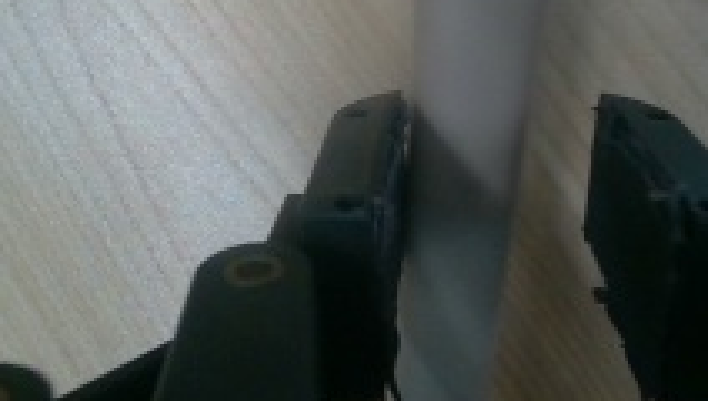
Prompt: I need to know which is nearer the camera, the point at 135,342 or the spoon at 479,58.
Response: Closer: the spoon at 479,58

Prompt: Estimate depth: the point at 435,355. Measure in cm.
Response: Close to 9.7 cm.

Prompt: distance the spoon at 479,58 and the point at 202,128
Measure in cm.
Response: Somewhere around 6.4 cm.

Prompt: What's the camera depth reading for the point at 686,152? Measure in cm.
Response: It's roughly 7.9 cm from the lens.

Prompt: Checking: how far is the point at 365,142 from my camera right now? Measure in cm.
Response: Close to 8.7 cm.

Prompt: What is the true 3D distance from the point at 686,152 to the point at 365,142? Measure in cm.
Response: Roughly 3.7 cm in a straight line.

